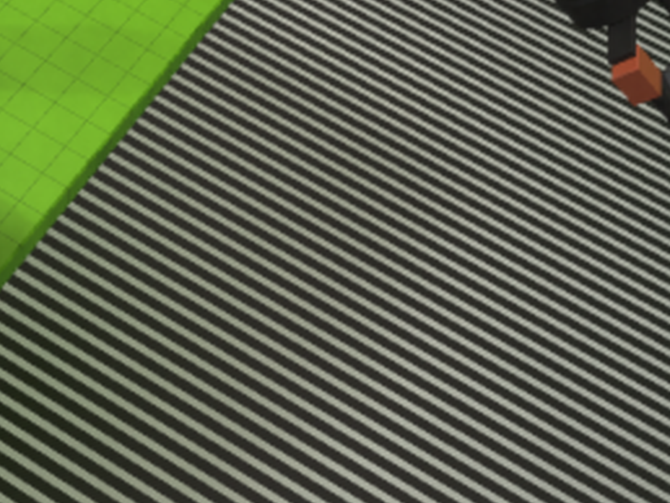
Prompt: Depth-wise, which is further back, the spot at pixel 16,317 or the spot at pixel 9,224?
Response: The spot at pixel 16,317

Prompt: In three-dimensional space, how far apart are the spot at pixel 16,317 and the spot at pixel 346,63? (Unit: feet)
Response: 2.6 feet

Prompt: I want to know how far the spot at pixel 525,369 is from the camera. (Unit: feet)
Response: 5.4 feet

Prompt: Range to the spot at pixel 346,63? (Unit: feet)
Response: 6.1 feet

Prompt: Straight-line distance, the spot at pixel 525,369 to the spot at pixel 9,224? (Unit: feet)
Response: 3.5 feet

